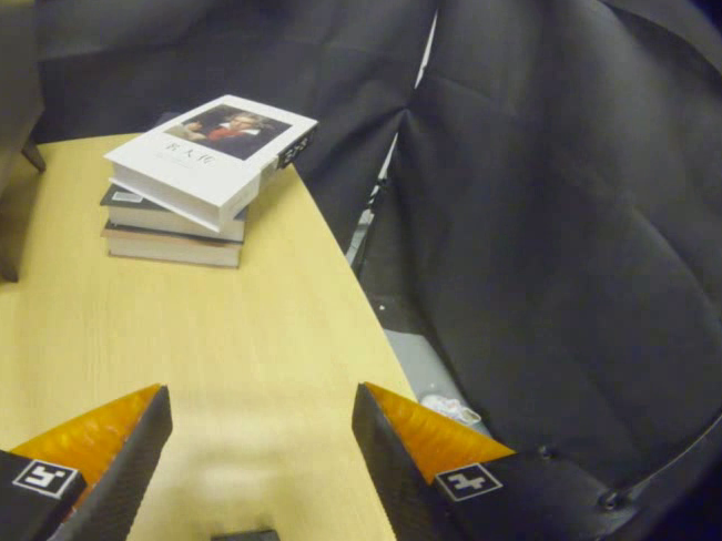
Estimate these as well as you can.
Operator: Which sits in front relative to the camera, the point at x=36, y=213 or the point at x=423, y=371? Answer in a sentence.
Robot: Between the point at x=36, y=213 and the point at x=423, y=371, the lens is nearest to the point at x=36, y=213.
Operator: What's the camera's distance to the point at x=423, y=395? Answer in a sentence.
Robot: The point at x=423, y=395 appears at a camera distance of 115.7 cm.
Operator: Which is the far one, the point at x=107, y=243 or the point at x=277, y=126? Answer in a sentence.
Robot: Depth comparison of the point at x=107, y=243 and the point at x=277, y=126: the farther is the point at x=277, y=126.
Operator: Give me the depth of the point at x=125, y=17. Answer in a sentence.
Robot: The point at x=125, y=17 has a depth from the camera of 40.4 cm.
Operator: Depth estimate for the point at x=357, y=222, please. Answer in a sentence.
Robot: Along the camera's viewing axis, the point at x=357, y=222 is 117.4 cm out.
